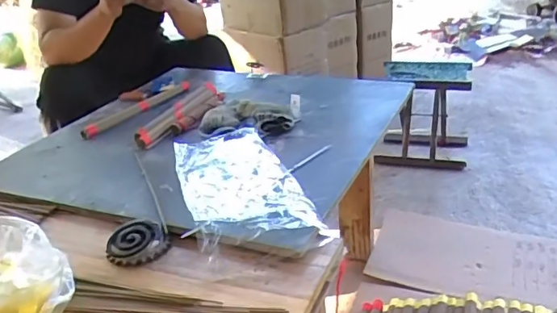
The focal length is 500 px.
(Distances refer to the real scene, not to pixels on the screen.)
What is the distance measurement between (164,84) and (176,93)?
8.6cm

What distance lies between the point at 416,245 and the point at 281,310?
0.78 metres

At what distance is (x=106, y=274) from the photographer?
66.1cm

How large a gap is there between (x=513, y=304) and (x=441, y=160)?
0.79 m

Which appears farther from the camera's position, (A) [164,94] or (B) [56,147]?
(A) [164,94]

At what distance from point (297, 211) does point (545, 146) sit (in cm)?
140.4

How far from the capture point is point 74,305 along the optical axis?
61.0 centimetres

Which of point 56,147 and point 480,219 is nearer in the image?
point 56,147

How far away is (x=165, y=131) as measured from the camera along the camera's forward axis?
3.327ft

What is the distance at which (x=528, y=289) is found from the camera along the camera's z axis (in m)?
1.13

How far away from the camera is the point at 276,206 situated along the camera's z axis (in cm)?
69.0

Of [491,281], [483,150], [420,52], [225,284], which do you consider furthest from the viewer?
[420,52]

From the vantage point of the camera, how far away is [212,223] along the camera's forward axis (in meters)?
0.67

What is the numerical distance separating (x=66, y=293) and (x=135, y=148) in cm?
41.8

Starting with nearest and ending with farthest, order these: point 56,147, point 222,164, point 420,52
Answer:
1. point 222,164
2. point 56,147
3. point 420,52

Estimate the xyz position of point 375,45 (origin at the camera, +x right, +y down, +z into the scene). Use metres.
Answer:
(0.441, -0.503, 2.279)

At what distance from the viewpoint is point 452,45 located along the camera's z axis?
2772 millimetres

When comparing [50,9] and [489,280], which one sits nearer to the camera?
[489,280]

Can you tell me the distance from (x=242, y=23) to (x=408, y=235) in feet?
3.95

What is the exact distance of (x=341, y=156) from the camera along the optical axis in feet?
2.81

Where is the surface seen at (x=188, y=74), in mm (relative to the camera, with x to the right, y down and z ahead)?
(-246, -224, 1373)

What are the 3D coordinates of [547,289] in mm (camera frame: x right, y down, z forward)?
(599, 295, 1119)

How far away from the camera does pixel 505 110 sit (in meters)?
2.08
